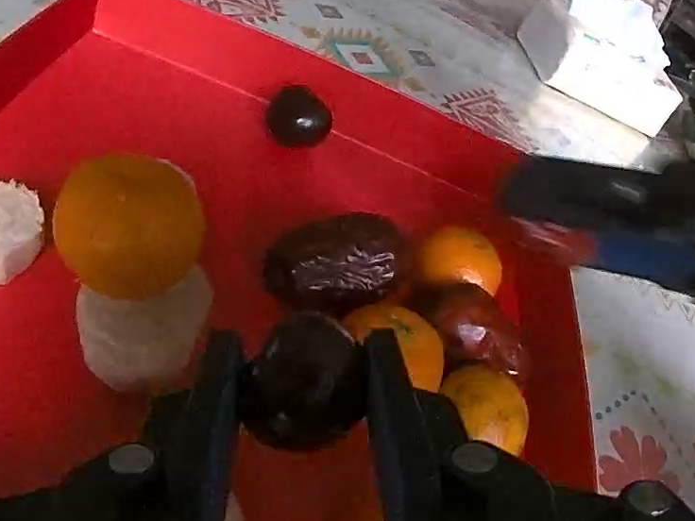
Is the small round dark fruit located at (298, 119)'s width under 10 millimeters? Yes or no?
No
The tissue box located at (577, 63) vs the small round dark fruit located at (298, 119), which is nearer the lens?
small round dark fruit
